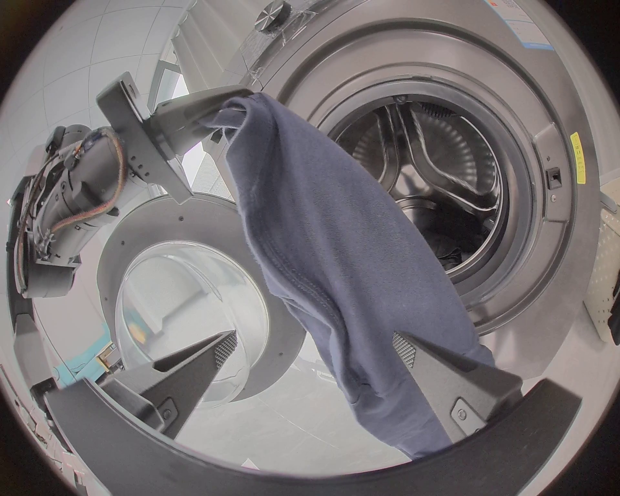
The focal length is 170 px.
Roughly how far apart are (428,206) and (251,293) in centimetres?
47.5

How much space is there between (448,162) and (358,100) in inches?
13.29

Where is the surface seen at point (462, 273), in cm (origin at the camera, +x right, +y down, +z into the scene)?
(24.9, 4.3, 21.5)

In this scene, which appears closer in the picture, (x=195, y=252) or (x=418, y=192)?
(x=195, y=252)

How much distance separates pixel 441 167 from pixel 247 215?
46.7 cm

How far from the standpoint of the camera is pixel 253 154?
0.080 meters

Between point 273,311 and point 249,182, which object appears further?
point 273,311

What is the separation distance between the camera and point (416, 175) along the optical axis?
14.52 inches

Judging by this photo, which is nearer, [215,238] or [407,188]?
[215,238]

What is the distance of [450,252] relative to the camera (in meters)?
0.295

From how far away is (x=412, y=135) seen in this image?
32.8cm

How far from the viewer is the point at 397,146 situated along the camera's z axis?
36.1cm

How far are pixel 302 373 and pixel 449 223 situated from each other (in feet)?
2.298

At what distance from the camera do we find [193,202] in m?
0.231

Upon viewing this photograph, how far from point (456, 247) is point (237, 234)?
1.424ft

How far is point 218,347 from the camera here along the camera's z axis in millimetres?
76

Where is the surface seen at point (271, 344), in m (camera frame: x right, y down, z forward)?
(-0.076, 0.187, 0.290)

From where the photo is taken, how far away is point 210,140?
275mm

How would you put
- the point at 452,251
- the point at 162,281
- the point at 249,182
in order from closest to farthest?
the point at 249,182 → the point at 162,281 → the point at 452,251

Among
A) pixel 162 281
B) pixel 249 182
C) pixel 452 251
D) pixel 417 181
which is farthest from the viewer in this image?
pixel 417 181

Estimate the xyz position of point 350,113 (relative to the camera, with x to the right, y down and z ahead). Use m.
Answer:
(0.045, -0.152, 0.157)

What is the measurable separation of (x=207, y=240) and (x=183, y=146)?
167 mm

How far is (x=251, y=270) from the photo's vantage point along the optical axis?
26.8 centimetres
